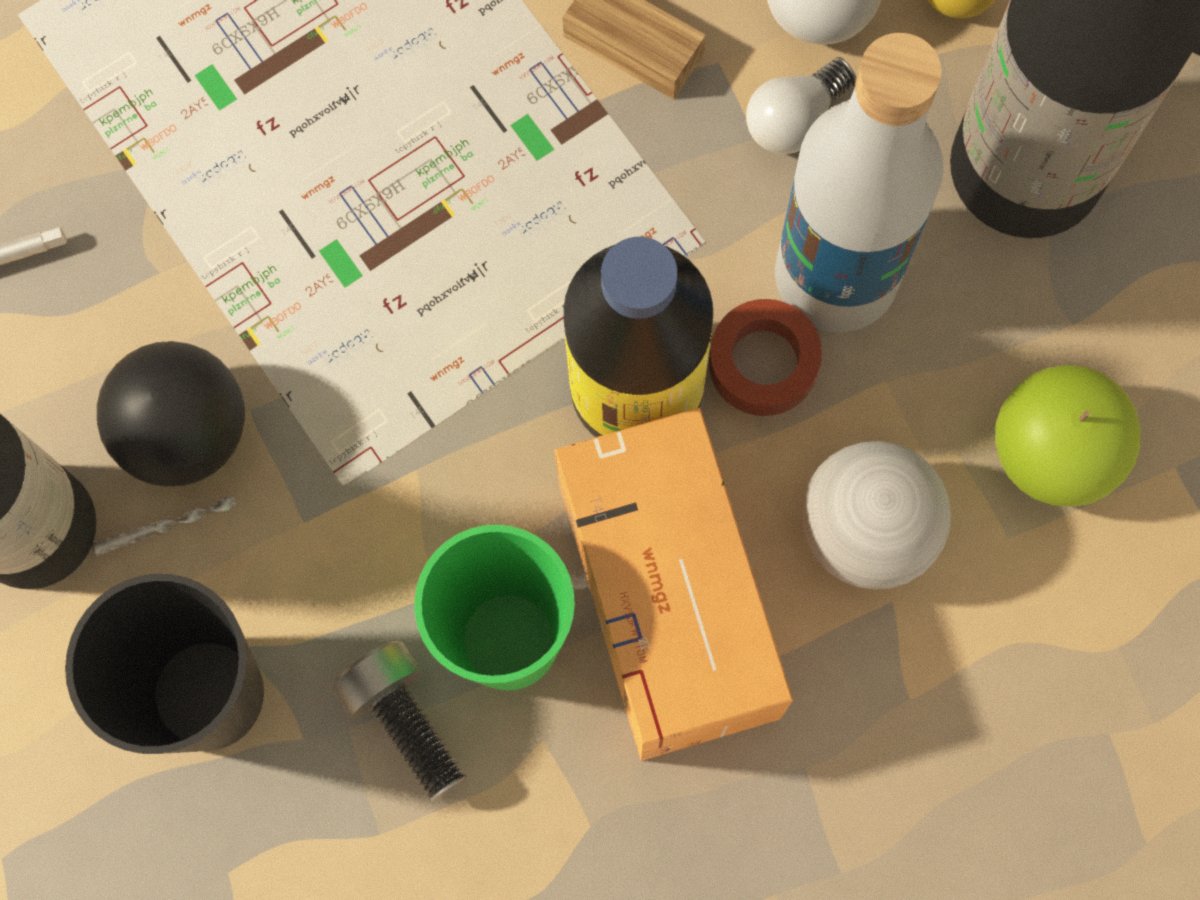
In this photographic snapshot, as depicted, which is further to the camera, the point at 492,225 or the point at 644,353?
the point at 492,225

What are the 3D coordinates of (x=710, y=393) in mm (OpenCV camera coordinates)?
(52, -27, 956)

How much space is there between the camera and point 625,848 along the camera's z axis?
2.970 ft

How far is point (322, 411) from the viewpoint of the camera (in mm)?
956

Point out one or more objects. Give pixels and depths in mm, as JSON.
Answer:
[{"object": "box", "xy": [672, 584], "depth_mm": 858}, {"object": "cup", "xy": [163, 668], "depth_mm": 923}]

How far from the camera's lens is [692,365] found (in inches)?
33.18

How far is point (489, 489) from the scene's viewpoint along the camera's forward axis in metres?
0.946

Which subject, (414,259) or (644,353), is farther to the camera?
(414,259)

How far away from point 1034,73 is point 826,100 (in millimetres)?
159

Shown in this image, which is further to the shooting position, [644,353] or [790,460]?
[790,460]

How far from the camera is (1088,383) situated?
0.897 metres

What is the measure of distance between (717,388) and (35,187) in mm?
348

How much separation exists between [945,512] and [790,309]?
0.126m

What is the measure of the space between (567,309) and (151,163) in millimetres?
266

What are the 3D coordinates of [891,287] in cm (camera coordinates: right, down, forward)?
(13.3, -7.4, 91.8)

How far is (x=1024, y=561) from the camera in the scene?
93.4 centimetres

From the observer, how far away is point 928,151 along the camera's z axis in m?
0.808

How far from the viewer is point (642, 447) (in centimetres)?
87.2
